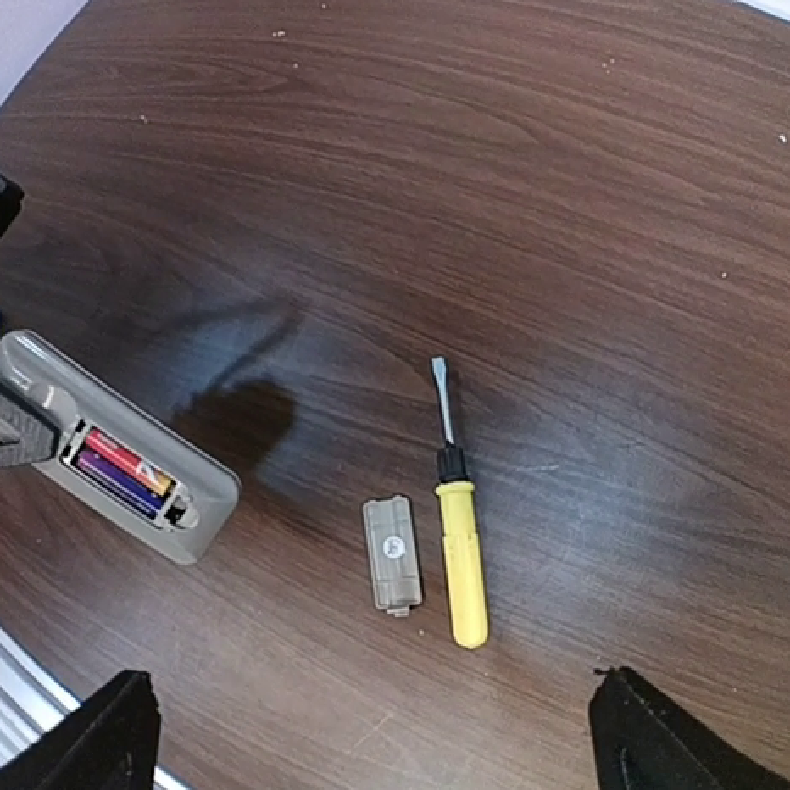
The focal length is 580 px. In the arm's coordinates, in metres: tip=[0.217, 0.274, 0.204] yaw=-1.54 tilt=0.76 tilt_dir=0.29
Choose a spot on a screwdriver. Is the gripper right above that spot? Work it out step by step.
Screwdriver: at (456, 490)
Spot straight below the gripper: (465, 629)
Gap right in the image ≈ -0.001 m
Gap up in the image ≈ 0.068 m
Image right, in the arm's axes = (cos(yaw), sin(yaw)) = (cos(-1.54), sin(-1.54)) = (0.031, -1.000)
Image up, in the arm's axes = (-sin(yaw), cos(yaw)) = (1.000, 0.031)
Move = gap right * image right + gap up * image up = -0.001 * (0.031, -1.000) + 0.068 * (1.000, 0.031) = (0.068, 0.003) m
New position = tip + move = (0.217, 0.274) + (0.068, 0.003) = (0.285, 0.277) m
Length of the move = sqrt(0.068^2 + 0.003^2) = 0.068 m
Lined up (within 0.02 m)? 0.068 >= 0.02, so no
